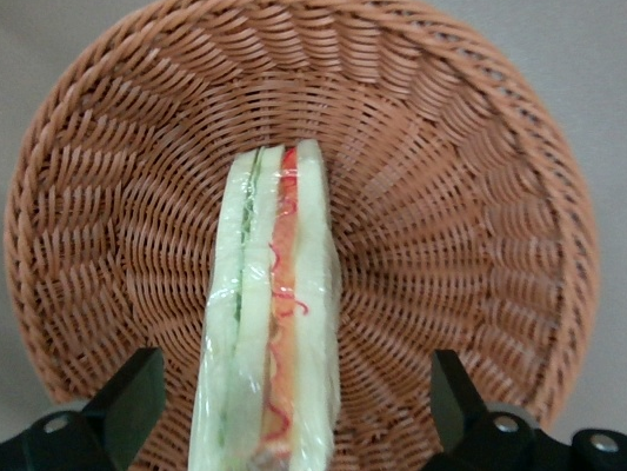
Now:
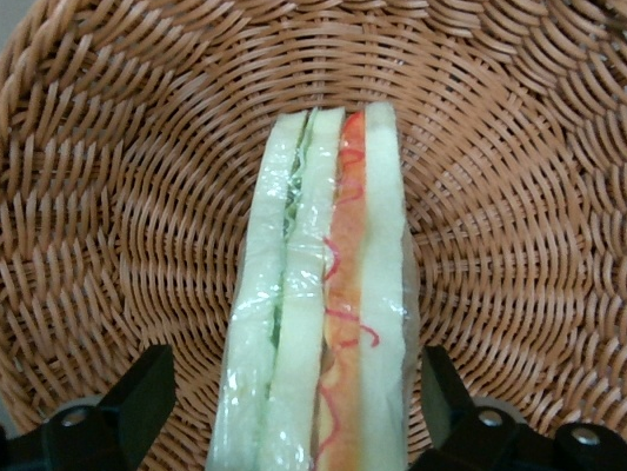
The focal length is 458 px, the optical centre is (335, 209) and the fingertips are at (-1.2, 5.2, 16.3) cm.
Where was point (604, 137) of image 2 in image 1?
[477, 150]
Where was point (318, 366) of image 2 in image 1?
[267, 331]
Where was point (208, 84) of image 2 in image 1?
[183, 133]
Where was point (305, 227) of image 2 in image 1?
[256, 237]
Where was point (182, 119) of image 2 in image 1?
[165, 161]
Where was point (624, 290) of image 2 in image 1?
[509, 262]
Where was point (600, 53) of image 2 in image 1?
[458, 93]
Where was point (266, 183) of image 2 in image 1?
[228, 207]
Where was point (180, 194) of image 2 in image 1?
[169, 219]
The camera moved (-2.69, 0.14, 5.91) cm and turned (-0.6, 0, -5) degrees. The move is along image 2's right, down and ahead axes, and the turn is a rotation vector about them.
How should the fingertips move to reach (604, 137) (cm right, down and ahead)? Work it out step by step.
In image 1: (477, 150)
Lens distortion: small
With the camera's turn undone = (477, 150) rotated by (0.6, 0, 5) degrees = (482, 158)
Shift in x = 482 − 604 = -122 px
Pixels from centre = 482 − 335 = 147 px
Depth = (focal length × move right − pixels from centre × move ahead) ÷ shift = (458 × (-2.69) − 147 × 5.91) ÷ (-122) = (-1232.02 − 868.77) ÷ (-122) = -2100.79 ÷ (-122) = 17.2 cm
Right of the camera = (x − centre x) × depth ÷ focal length = (604 − 335) × 17.2 ÷ 458 = 10.1 cm
Down from the camera = (y − centre y) × depth ÷ focal length = (137 − 209) × 17.2 ÷ 458 = -2.7 cm
From the fingertips = (right, down, depth) − fingertips = (10.1, -2.7, 17.2) − (-1.2, 5.2, 16.3) = (11.3, -7.9, 0.9) cm
Would closing now pinch that exact spot? no
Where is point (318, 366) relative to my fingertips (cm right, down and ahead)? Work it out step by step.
In image 1: (267, 331)
Lens distortion: small
With the camera's turn undone = (267, 331) rotated by (0.6, 0, 5) degrees = (257, 320)
Shift in x = 257 − 318 = -61 px
Pixels from centre = 257 − 335 = -78 px
Depth = (focal length × move right − pixels from centre × move ahead) ÷ shift = (458 × (-2.69) − (-78) × 5.91) ÷ (-61) = (-1232.02 − (-460.98)) ÷ (-61) = -771.04 ÷ (-61) = 12.6 cm
Right of the camera = (x − centre x) × depth ÷ focal length = (318 − 335) × 12.6 ÷ 458 = -0.5 cm
Down from the camera = (y − centre y) × depth ÷ focal length = (366 − 209) × 12.6 ÷ 458 = 4.3 cm
From the fingertips = (right, down, depth) − fingertips = (-0.5, 4.3, 12.6) − (-1.2, 5.2, 16.3) = (0.7, -0.9, -3.7) cm
Would closing now pinch that exact spot? maybe
